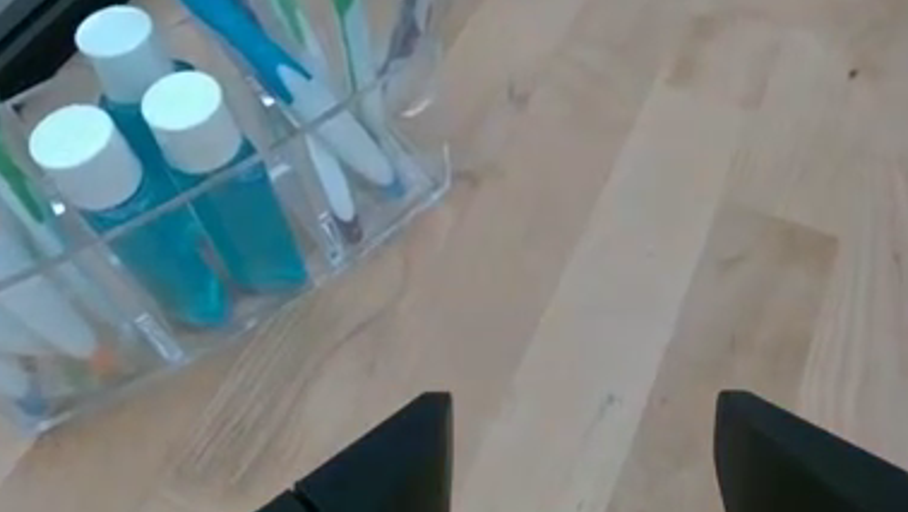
1. Along the approach direction, how far must the gripper still advance to reach the holder at <214, 299>? Give it in meters. Format: JSON
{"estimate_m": 0.153}
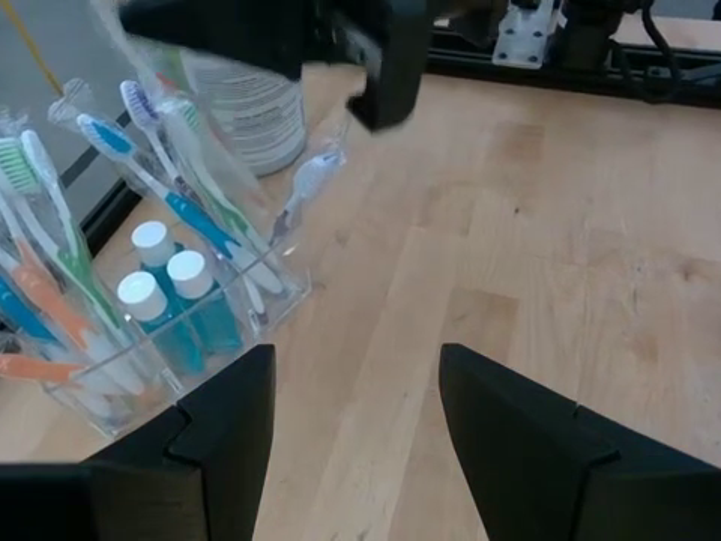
2. Along the approach direction, how far must the gripper still advance to reach the holder at <187, 325>? Give it in meters. Format: JSON
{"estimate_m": 0.174}
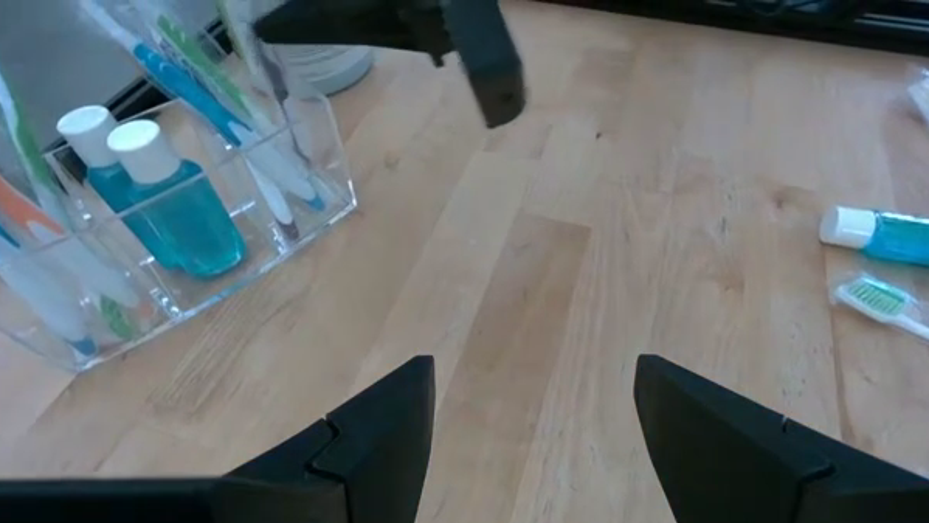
3. Along the approach direction, how far must the gripper still advance to reach the holder at <171, 185>? Give it in meters. Format: JSON
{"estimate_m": 0.143}
